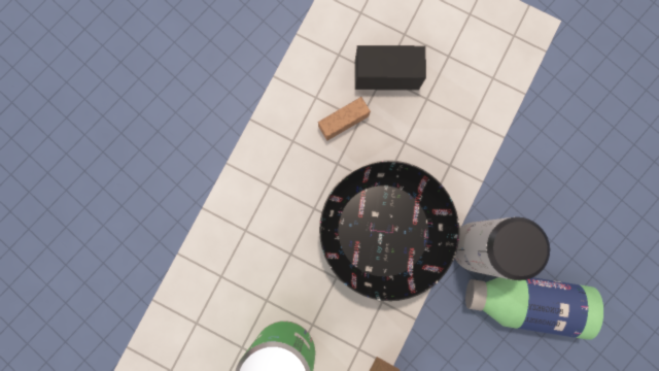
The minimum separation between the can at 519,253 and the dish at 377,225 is 0.6 cm.
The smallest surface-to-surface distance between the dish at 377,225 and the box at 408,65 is 8.9 cm.
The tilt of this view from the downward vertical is 6°.
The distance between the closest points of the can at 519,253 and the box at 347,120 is 15.7 cm.
